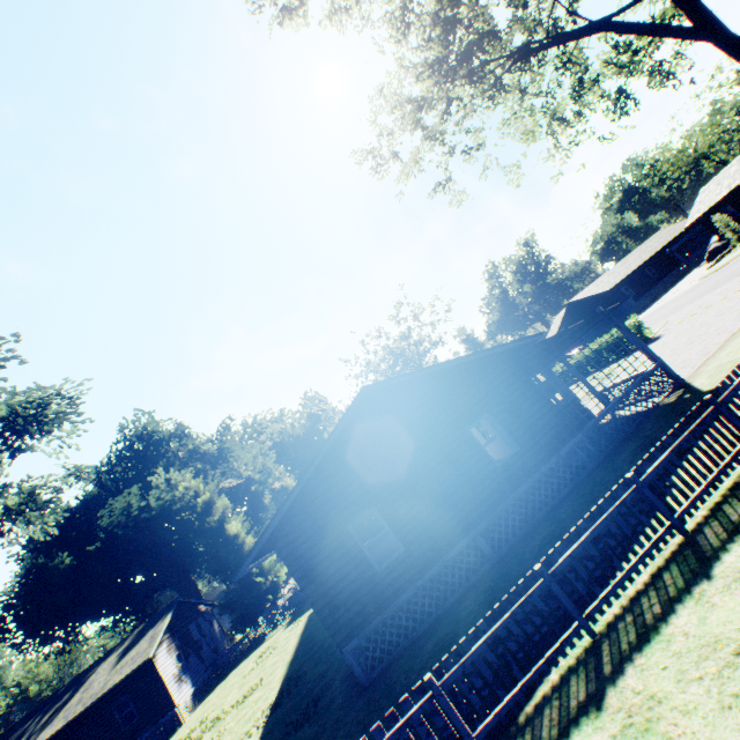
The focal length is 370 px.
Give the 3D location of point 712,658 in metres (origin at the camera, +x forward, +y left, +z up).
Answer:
(4.46, -4.14, -3.48)

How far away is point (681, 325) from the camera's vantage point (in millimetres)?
22047

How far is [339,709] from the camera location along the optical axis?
1009 cm

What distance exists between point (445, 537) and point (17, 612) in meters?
43.7

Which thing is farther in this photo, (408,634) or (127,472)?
(127,472)

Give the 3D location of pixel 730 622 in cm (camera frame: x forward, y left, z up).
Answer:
(470, -457, -321)

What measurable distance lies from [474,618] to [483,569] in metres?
2.19

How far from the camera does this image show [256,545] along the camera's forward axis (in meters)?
10.7

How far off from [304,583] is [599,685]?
7915 mm

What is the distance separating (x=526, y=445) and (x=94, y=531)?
43.7 metres

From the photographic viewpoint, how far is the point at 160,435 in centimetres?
4897

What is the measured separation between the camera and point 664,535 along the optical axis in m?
6.62

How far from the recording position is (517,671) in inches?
233

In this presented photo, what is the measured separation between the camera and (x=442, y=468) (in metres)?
12.1

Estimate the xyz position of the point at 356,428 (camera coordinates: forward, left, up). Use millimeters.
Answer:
(12469, 448, -1968)

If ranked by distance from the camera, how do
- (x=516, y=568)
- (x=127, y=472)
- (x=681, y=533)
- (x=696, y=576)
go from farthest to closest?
(x=127, y=472) → (x=516, y=568) → (x=681, y=533) → (x=696, y=576)

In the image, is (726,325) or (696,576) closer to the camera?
(696,576)

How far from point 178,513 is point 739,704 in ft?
149

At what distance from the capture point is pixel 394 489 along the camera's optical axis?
11.9 meters

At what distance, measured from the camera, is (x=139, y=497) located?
3897 centimetres

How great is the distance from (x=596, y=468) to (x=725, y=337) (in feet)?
27.3

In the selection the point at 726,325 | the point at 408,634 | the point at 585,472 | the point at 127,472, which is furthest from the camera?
the point at 127,472

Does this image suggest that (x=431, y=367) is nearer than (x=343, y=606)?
No
